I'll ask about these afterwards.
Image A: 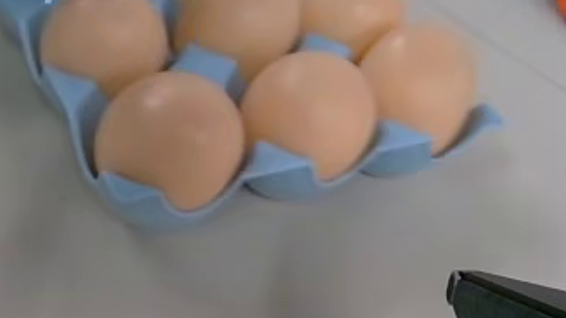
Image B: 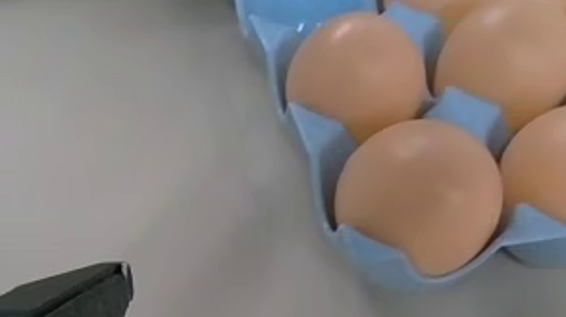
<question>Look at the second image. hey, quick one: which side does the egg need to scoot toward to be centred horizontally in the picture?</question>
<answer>left</answer>
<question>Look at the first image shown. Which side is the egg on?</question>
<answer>left</answer>
